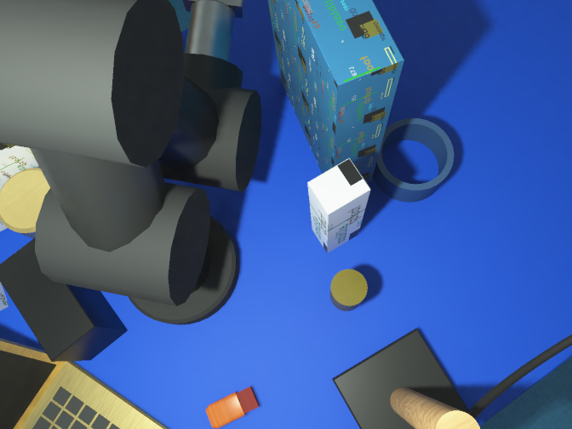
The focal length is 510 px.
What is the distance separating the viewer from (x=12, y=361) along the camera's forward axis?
54.4 centimetres

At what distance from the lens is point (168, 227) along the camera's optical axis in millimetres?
398

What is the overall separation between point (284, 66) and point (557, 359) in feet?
1.50

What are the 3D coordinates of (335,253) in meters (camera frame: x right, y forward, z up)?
(0.061, 0.620, -0.047)

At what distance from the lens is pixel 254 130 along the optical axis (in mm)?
536

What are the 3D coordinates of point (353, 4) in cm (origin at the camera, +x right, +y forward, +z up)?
(5.2, 39.0, 16.1)

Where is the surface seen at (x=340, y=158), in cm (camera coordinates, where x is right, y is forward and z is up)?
(5.5, 52.0, 5.7)

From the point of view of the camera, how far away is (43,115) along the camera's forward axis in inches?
10.92

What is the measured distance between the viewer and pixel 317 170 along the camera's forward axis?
0.65 meters

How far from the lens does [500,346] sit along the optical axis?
57.8cm

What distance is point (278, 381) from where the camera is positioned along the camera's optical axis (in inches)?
23.05

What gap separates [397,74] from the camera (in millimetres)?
393

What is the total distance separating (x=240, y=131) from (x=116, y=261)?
6.51 inches

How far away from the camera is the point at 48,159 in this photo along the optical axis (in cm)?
32.7
